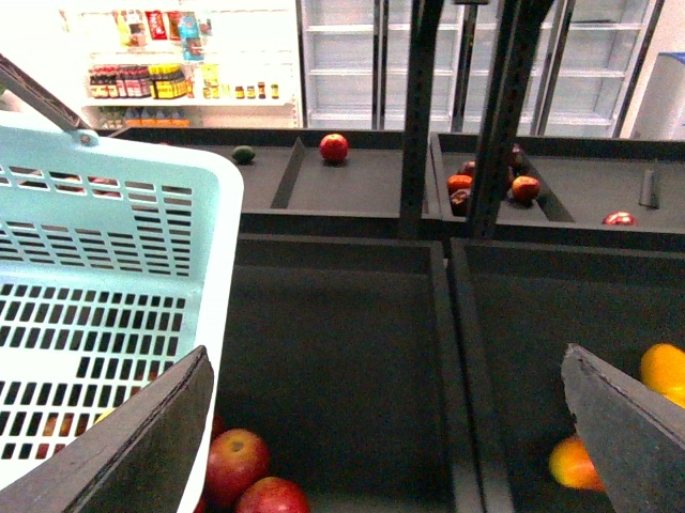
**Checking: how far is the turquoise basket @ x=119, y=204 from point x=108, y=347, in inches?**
6.3 inches

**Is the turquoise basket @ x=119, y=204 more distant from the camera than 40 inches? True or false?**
False

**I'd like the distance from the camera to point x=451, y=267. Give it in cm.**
80.2 centimeters, roughly.

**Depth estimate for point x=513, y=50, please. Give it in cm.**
It's about 68.5 centimeters away.

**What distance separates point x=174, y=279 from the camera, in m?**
It's roughly 0.474 meters from the lens.

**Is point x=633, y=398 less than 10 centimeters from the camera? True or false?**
True

